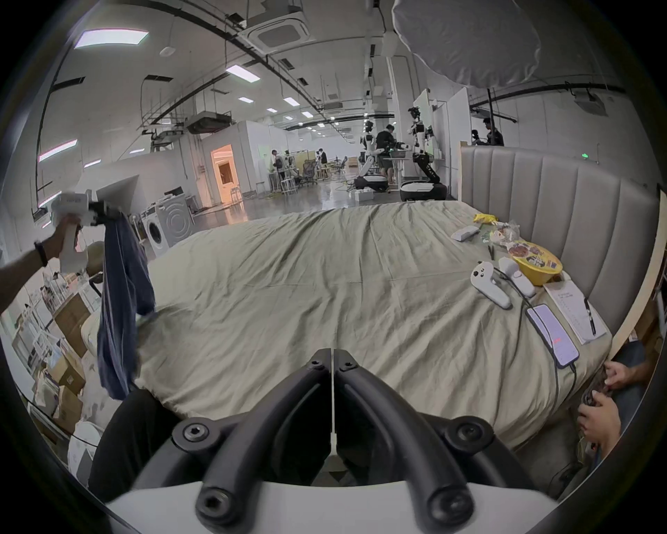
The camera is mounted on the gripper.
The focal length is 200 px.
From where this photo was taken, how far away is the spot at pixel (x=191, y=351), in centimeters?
32.1 centimeters
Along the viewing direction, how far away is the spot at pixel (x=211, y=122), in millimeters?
4652 millimeters
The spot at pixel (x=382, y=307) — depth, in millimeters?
387 millimeters
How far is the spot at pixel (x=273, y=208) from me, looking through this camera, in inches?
164.6 inches
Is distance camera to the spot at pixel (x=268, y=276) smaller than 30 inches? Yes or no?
yes
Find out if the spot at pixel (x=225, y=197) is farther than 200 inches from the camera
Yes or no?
yes
